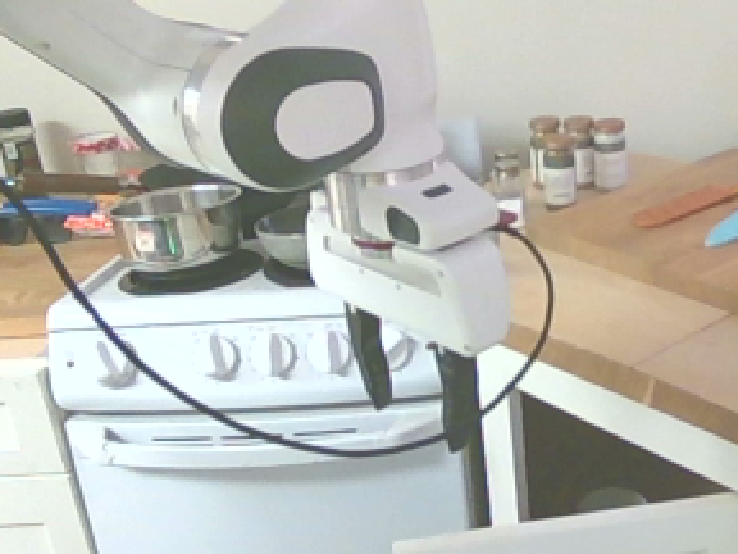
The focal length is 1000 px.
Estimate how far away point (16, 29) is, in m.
0.579
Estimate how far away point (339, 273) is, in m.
0.782
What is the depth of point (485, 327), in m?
0.682
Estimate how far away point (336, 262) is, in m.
0.780
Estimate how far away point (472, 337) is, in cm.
67.8
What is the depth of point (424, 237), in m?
0.654
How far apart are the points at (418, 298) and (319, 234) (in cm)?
12.3
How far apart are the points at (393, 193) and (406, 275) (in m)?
0.070
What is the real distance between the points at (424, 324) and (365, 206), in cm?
9.7
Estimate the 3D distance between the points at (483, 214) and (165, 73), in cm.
22.1
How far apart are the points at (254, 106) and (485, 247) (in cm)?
18.2
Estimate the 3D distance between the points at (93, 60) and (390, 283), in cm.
24.6
